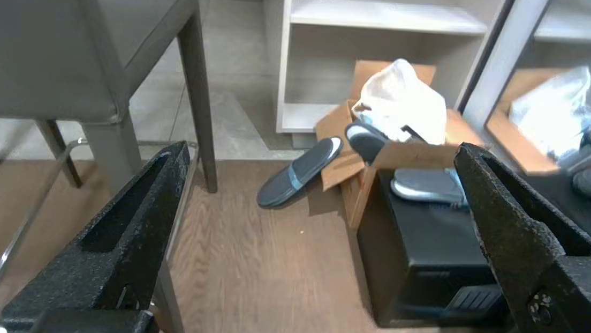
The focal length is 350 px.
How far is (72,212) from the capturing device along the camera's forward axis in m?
0.908

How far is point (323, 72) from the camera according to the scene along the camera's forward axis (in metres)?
1.332

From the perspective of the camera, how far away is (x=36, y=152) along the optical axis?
1060 mm

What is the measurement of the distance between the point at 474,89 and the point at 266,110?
0.716m

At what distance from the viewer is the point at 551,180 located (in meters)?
0.806

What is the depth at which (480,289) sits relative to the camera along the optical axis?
0.664 meters

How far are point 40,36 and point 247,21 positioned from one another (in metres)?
1.864

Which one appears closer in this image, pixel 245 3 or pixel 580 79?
pixel 580 79

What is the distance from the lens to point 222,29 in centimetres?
188.9

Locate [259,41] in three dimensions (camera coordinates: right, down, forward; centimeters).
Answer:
(-18.7, -65.8, 181.5)

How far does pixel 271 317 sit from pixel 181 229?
32.8 cm

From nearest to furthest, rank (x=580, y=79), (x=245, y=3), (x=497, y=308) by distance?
(x=497, y=308)
(x=580, y=79)
(x=245, y=3)

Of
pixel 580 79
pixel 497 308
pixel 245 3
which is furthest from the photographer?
pixel 245 3

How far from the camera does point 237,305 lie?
0.759m

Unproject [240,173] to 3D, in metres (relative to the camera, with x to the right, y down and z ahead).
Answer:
(-0.170, 0.021, 1.068)

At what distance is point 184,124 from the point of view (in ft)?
4.033

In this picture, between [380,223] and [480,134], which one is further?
[480,134]

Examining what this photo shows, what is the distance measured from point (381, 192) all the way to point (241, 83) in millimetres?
944

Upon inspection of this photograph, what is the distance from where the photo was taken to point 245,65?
1597mm

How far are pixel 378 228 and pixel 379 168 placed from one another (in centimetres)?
13.3

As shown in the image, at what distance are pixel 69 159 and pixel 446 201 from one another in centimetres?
93.3

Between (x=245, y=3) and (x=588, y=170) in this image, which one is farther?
(x=245, y=3)

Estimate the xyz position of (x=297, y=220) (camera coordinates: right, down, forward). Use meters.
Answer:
(0.007, 0.146, 0.951)
